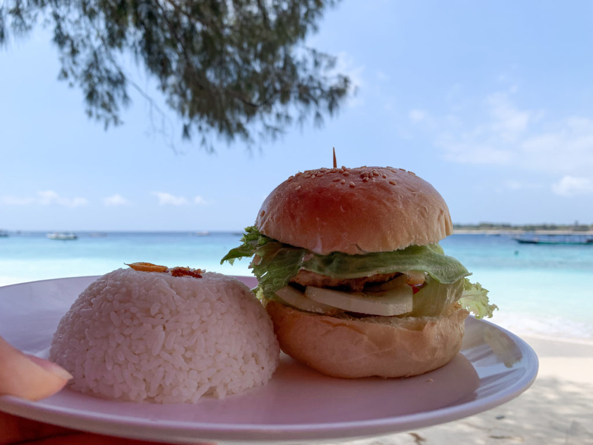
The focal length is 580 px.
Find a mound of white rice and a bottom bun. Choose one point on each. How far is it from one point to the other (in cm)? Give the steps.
Mound of white rice: at (165, 338), depth ≈ 26.6 cm
Bottom bun: at (369, 341), depth ≈ 28.0 cm
Gap across the image ≈ 9.6 cm
Depth gap = 28.0 − 26.6 = 1.4 cm
Total distance = √(gap across the image² + depth gap²) = √(9.6² + 1.4²) = 9.7 cm
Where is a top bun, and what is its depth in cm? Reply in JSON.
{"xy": [354, 211], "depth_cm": 28.3}
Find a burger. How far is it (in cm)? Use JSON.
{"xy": [361, 273], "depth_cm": 27.9}
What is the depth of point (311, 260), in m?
0.29
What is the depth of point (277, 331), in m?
0.31
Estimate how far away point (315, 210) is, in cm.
28.9
